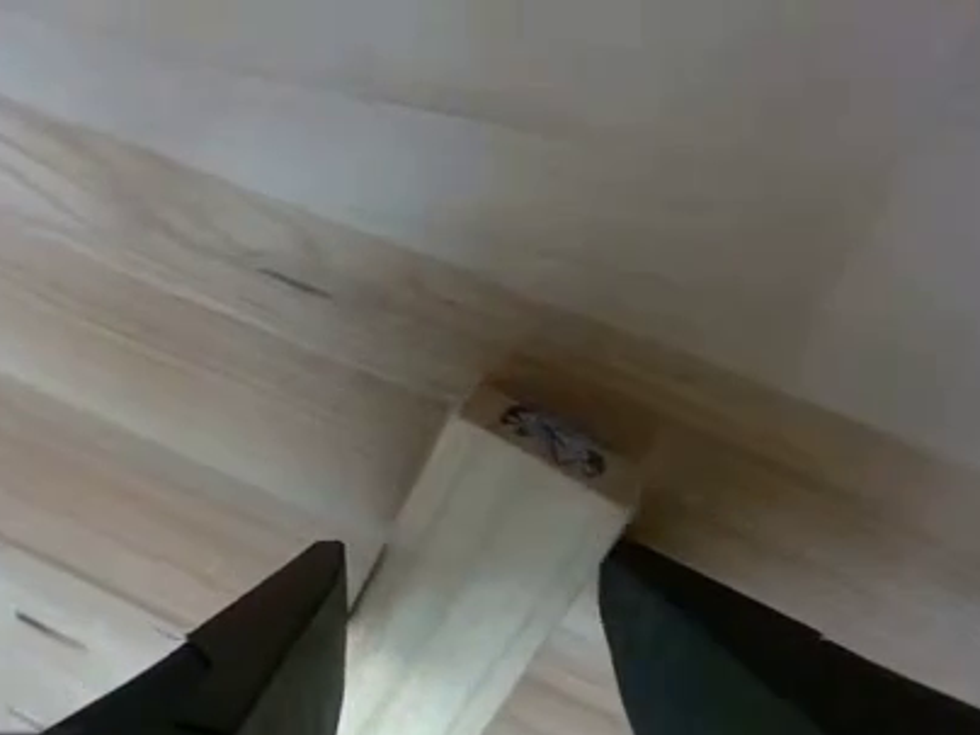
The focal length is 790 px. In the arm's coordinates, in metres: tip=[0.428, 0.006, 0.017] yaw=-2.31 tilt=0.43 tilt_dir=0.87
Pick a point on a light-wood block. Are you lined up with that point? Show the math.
Light-wood block: pixel (481, 617)
Where the gripper would land: (473, 581)
Gap right in the image ≈ 0.004 m
Gap up in the image ≈ 0.001 m
Image right, in the arm's axes = (cos(yaw), sin(yaw)) = (cos(-2.31), sin(-2.31)) = (-0.674, -0.739)
Image up, in the arm's axes = (-sin(yaw), cos(yaw)) = (0.739, -0.674)
Move = gap right * image right + gap up * image up = 0.004 * (-0.674, -0.739) + 0.001 * (0.739, -0.674) = (-0.002, -0.004) m
Goal = tip + move = (0.428, 0.006) + (-0.002, -0.004) = (0.426, 0.002) m
Length of the move = sqrt((-0.002)^2 + (-0.004)^2) = 0.004 m
Lined up (within 0.02 m)? 0.004 < 0.02, so yes
